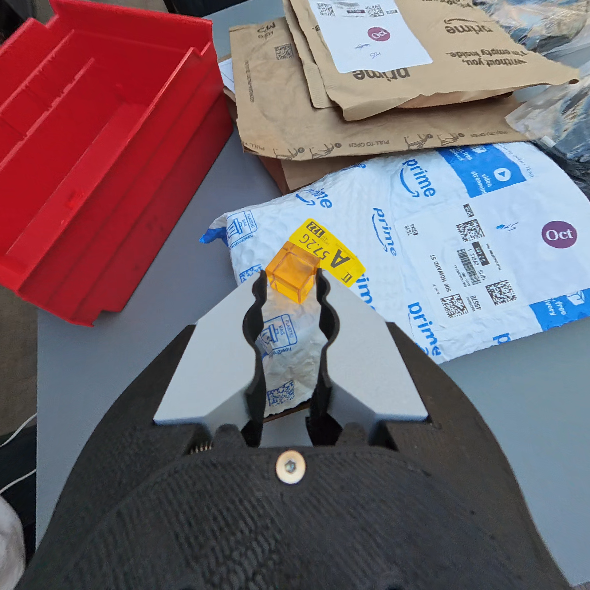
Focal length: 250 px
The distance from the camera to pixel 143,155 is 8.4 inches.
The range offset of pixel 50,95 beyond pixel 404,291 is 3.5 inches.
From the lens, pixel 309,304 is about 6.2 inches away.
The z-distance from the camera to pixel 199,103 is 9.8 inches.
